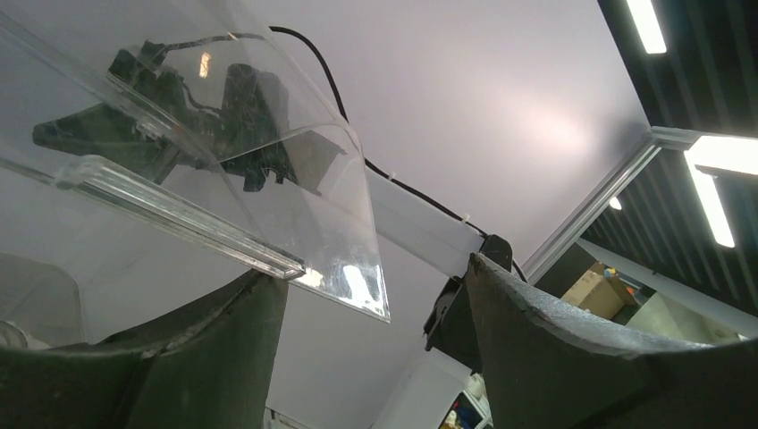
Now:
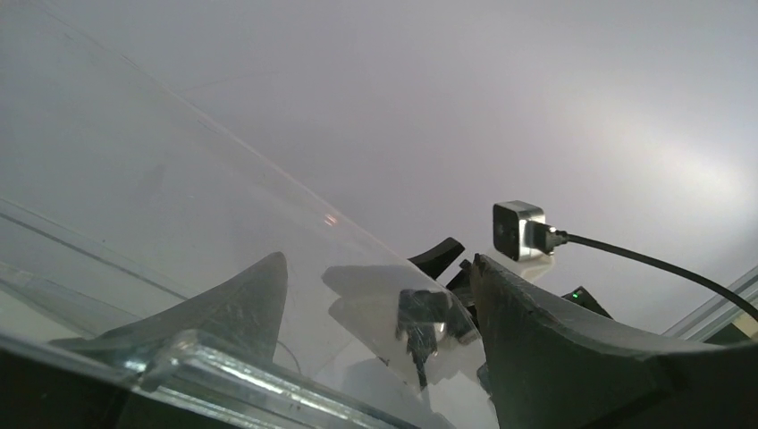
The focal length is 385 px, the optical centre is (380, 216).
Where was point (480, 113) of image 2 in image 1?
[383, 36]
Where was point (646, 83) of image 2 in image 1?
[512, 25]
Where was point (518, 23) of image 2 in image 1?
out of view
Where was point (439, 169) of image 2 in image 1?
[347, 90]
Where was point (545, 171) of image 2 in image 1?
[439, 98]
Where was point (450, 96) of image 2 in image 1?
[356, 17]
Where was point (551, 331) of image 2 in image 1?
on the gripper
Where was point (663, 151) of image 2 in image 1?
[527, 87]
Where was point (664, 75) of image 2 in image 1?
[524, 20]
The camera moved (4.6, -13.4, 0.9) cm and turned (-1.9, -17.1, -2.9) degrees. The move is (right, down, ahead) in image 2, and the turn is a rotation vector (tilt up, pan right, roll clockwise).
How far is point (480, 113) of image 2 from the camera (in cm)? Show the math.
In image 1: (383, 36)
Lens distortion: small
With the camera's turn undone = (383, 36) rotated by (1.9, 17.1, 2.9) degrees = (513, 13)
Shift in y = 13 - 113 = -100 px
Pixels from centre = 13 - 216 = -203 px
Depth = (focal length * move down - pixels from centre * move ahead) / shift = (385 * (-13.4) - (-203) * 0.9) / (-100) = (-5159 - (-182.7)) / (-100) = -4976.3 / (-100) = 49.8 cm
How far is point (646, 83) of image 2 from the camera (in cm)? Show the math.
In image 1: (512, 25)
Lens distortion: small
With the camera's turn undone = (512, 25) rotated by (1.9, 17.1, 2.9) degrees = (677, -15)
Shift in y = -15 - 83 = -98 px
Pixels from centre = -15 - 216 = -231 px
Depth = (focal length * move down - pixels from centre * move ahead) / shift = (385 * (-13.4) - (-231) * 0.9) / (-98) = (-5159 - (-207.9)) / (-98) = -4951.1 / (-98) = 50.5 cm
